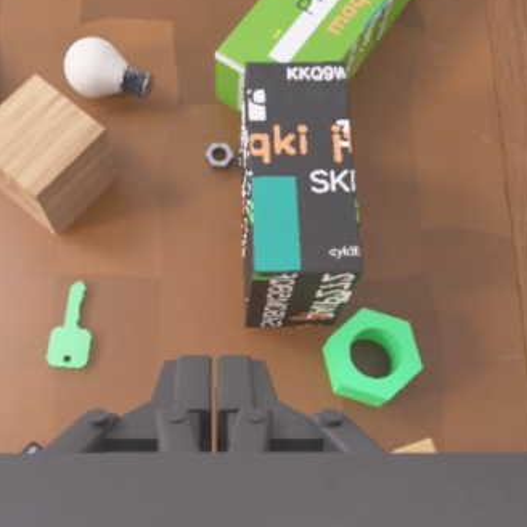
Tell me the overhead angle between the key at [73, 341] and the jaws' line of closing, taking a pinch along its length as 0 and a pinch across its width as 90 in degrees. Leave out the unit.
85
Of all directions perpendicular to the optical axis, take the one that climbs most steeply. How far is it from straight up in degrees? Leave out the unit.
69
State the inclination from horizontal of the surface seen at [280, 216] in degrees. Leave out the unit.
0
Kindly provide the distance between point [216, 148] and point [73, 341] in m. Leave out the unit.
0.13
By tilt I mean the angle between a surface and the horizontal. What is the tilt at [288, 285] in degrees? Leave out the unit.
90
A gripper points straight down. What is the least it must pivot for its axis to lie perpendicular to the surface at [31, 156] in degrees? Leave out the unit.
0
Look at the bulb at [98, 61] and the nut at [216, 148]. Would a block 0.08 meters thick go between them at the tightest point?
no
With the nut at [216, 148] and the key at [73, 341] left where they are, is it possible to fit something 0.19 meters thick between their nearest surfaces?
no
